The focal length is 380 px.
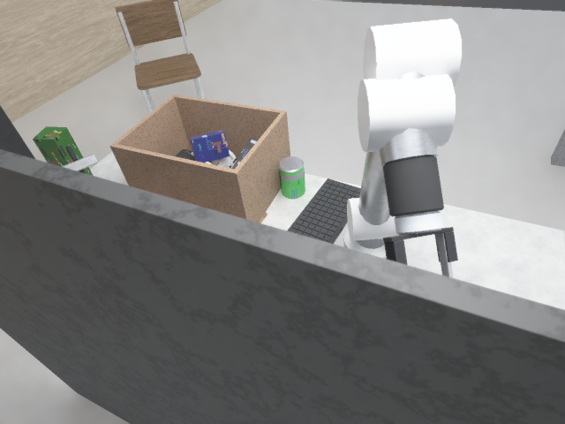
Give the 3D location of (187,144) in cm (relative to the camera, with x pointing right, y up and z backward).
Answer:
(-33.3, 23.7, -134.8)

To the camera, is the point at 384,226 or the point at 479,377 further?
the point at 384,226

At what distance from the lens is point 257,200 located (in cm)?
105.8

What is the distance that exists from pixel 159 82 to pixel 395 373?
2.670 m

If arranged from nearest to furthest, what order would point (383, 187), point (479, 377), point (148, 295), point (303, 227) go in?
point (479, 377) → point (148, 295) → point (383, 187) → point (303, 227)

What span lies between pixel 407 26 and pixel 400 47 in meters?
0.039

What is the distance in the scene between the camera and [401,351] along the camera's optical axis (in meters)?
0.267

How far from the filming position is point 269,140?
3.426 ft

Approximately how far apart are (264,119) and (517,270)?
0.773m

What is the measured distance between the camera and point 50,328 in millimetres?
817

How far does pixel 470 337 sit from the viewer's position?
0.733 feet

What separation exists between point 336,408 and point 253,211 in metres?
0.701

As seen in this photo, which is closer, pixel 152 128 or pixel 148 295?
pixel 148 295

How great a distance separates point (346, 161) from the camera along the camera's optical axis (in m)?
2.541

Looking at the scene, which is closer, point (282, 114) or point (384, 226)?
point (384, 226)

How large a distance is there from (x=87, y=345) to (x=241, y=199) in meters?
0.461

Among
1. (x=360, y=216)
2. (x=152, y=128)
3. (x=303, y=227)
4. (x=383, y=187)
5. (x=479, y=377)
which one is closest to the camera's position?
(x=479, y=377)

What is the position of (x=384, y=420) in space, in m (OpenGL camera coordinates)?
(0.096, -0.198, -0.364)

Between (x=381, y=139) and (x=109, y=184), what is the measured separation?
358mm

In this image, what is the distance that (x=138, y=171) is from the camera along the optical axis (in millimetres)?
1081

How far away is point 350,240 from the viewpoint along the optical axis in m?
0.978

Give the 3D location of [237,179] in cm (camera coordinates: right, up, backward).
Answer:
(-11.0, 7.8, -92.9)

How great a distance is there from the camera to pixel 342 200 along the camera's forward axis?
3.670ft
